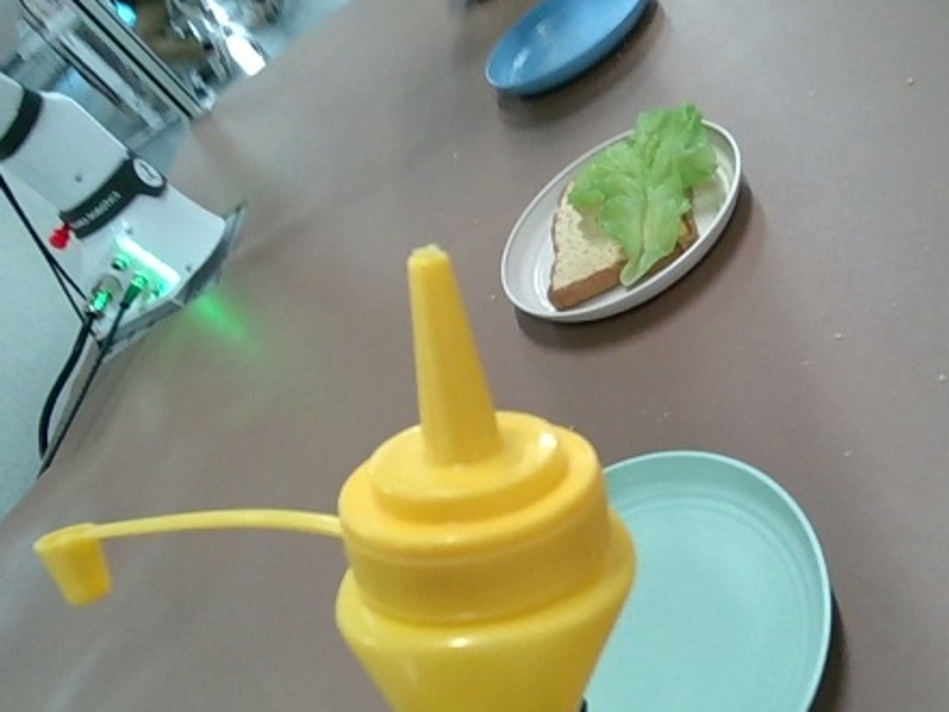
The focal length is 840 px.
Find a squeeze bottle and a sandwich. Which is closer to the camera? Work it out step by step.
Squeeze bottle: at (487, 579), depth ≈ 10.5 cm
Sandwich: at (620, 220), depth ≈ 58.1 cm
Depths: 10.5 < 58.1
Closer: squeeze bottle
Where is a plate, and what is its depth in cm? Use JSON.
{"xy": [713, 665], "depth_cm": 38.7}
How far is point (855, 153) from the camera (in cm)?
55.7
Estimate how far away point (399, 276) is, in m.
0.792
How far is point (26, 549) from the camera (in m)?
0.865
